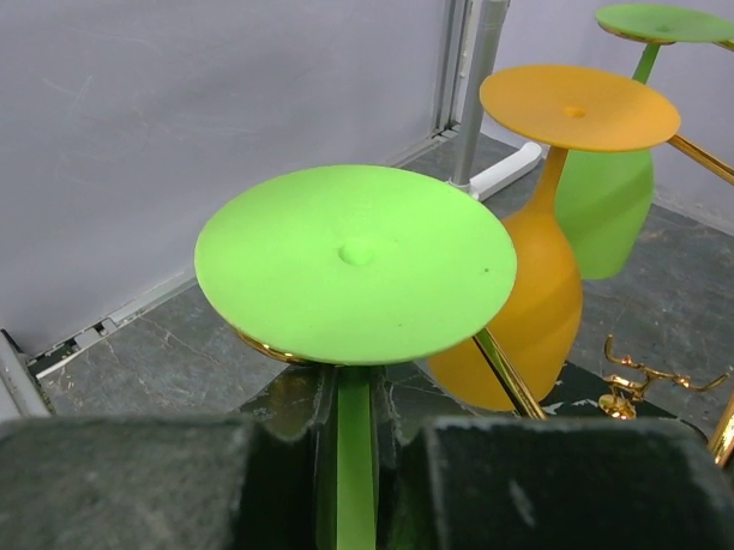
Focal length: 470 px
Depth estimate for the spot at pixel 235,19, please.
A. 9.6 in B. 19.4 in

B

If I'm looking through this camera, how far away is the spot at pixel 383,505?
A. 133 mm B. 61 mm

B

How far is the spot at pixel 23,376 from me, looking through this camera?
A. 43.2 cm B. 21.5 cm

A

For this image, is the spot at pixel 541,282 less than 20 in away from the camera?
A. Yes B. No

A

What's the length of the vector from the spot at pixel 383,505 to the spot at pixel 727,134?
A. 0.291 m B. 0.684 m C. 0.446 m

B

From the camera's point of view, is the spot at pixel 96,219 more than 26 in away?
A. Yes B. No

B

